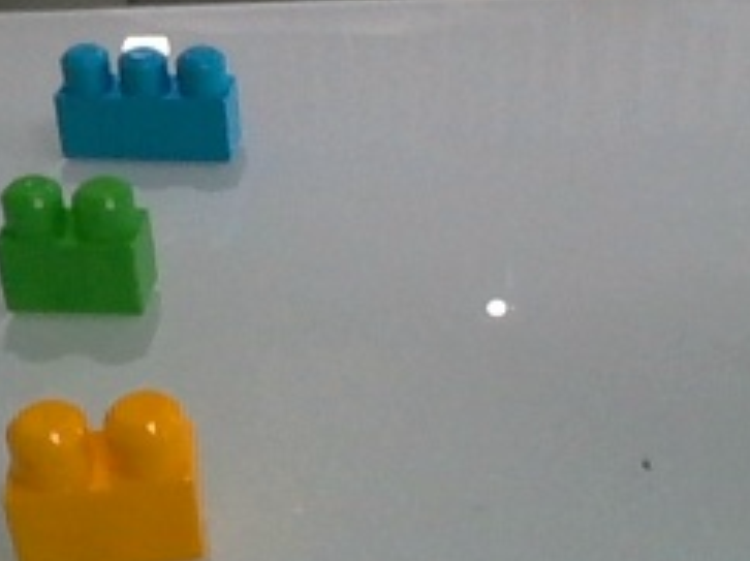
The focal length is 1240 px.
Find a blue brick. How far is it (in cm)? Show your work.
Pixel: (150, 113)
Endpoints: (57, 100), (236, 105)
Size in the image = √((236 - 57)² + (105 - 100)²) = 179 px
Actual size ≈ 9.8 cm
Depth = focal length · actual size / size in the image = 1240 · 9.8 / 179 = 67.9 cm
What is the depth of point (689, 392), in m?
0.50
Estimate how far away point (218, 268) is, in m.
0.58
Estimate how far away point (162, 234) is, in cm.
61.4
